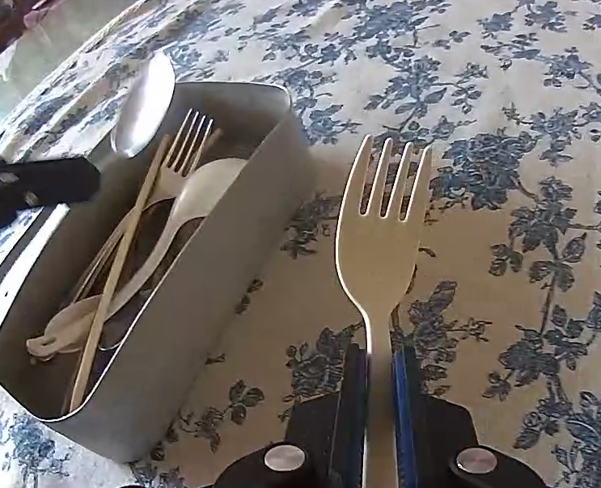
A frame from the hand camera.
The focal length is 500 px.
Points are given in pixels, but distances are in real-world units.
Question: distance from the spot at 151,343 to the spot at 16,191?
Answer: about 8.3 cm

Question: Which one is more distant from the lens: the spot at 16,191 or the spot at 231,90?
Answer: the spot at 231,90

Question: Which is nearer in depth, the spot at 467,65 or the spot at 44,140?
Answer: the spot at 467,65

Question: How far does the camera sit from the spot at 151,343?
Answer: about 19.6 cm

